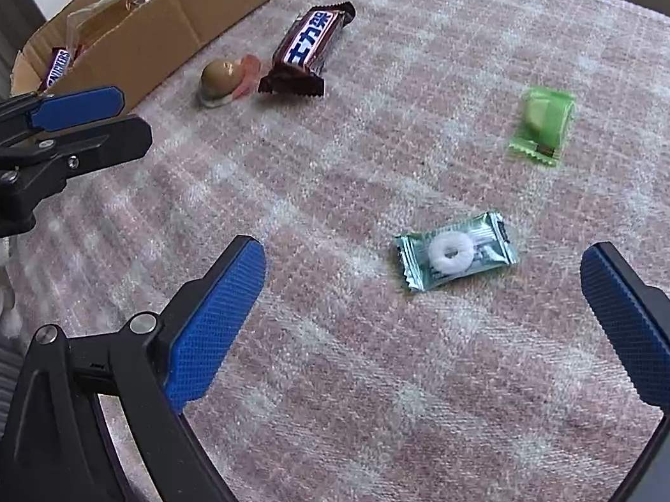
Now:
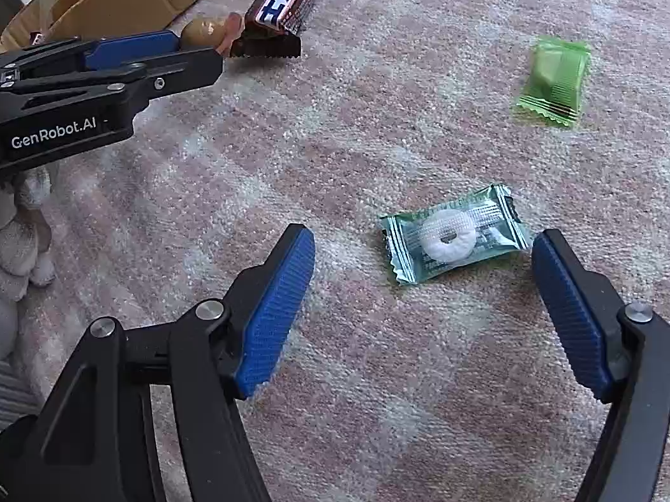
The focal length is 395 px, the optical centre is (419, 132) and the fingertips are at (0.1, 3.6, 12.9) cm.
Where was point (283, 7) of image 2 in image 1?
[308, 51]
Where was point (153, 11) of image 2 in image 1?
[180, 41]
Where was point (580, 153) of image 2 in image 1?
[561, 187]
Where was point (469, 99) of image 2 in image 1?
[469, 140]
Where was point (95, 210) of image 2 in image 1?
[129, 223]
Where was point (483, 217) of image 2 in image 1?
[479, 237]
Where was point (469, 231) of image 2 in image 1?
[468, 248]
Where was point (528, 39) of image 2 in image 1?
[520, 88]
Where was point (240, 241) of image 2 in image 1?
[273, 254]
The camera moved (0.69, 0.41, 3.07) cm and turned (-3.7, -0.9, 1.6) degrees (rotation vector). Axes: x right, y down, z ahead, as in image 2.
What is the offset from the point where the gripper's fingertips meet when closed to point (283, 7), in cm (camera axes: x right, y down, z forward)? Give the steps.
In image 1: (308, 51)
Lens distortion: too large to triangulate
Depth by eye ≈ 18.2 cm
Right of the camera ≈ -6.8 cm
Down from the camera ≈ -6.2 cm
From the fingertips = (right, down, depth) - fingertips = (-6.8, -6.2, 18.2) - (0.1, 3.6, 12.9) = (-6.9, -9.8, 5.3) cm
Between the fingers? no
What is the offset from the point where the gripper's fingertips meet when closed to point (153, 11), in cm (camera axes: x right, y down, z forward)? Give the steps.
In image 1: (180, 41)
Lens distortion: too large to triangulate
Depth by eye ≈ 21.1 cm
Right of the camera ≈ -17.8 cm
Down from the camera ≈ -8.1 cm
From the fingertips = (right, down, depth) - fingertips = (-17.8, -8.1, 21.1) - (0.1, 3.6, 12.9) = (-17.9, -11.7, 8.2) cm
Between the fingers? no
